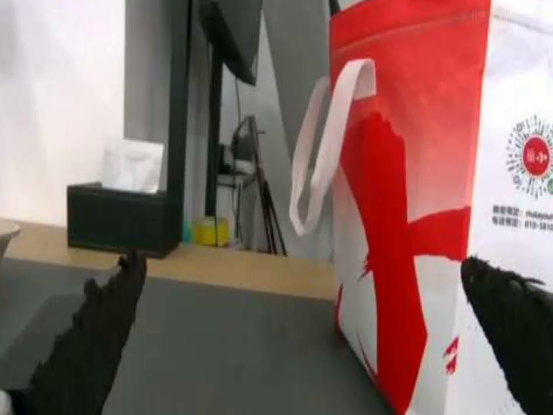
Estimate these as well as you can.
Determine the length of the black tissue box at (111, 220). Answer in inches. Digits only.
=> 9.0
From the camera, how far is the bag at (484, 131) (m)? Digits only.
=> 0.264
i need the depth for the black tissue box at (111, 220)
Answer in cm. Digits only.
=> 75.8
